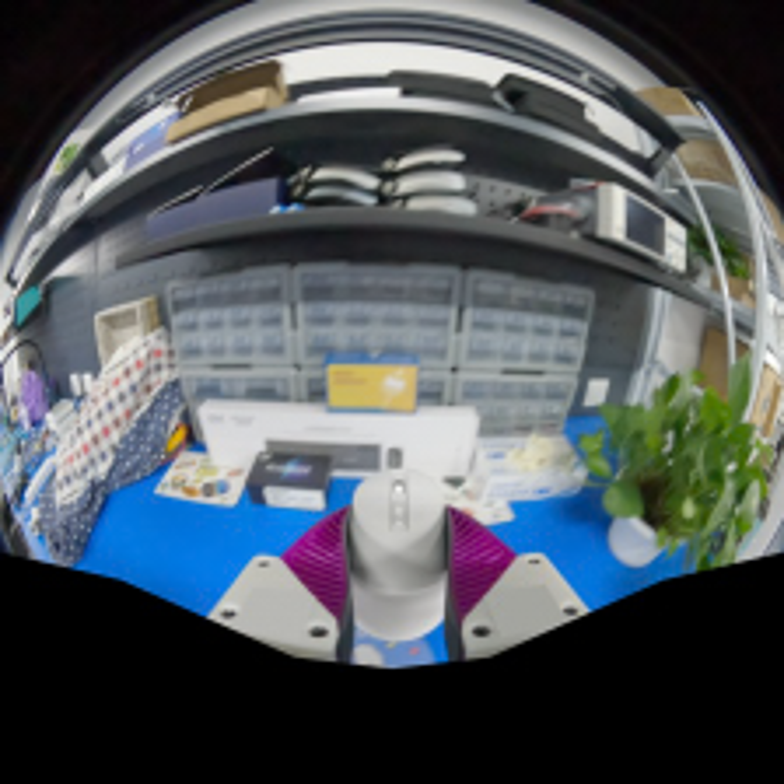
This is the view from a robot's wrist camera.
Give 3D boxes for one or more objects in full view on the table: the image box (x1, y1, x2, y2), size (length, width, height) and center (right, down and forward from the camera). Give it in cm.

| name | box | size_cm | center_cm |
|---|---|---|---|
| small black box | [248, 452, 332, 511] | [14.8, 8.8, 5.3] | [-17.6, 16.3, 50.6] |

